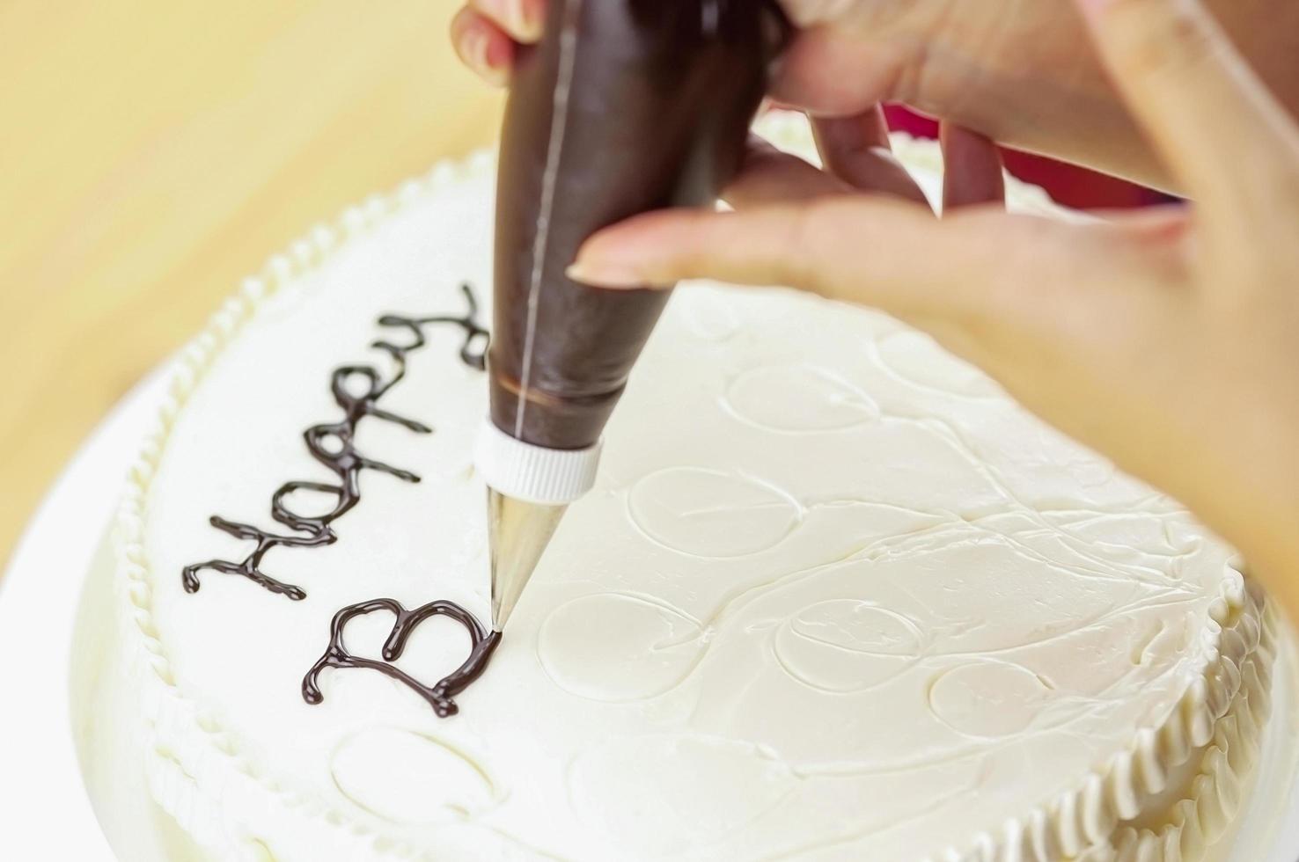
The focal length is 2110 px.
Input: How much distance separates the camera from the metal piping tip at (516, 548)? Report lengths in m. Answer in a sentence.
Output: The camera sees the metal piping tip at (516, 548) at a depth of 0.406 m.
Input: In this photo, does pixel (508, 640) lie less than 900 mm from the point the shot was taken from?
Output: Yes
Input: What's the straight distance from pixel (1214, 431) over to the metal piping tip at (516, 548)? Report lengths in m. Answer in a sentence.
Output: The estimated distance from the metal piping tip at (516, 548) to pixel (1214, 431) is 0.142 m.
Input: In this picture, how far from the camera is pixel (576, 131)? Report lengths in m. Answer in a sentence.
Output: The depth of pixel (576, 131) is 0.332 m.
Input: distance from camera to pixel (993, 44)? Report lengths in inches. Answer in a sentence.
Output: Looking through the camera, pixel (993, 44) is about 15.0 in away.
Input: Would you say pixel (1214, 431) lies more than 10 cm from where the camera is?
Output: Yes
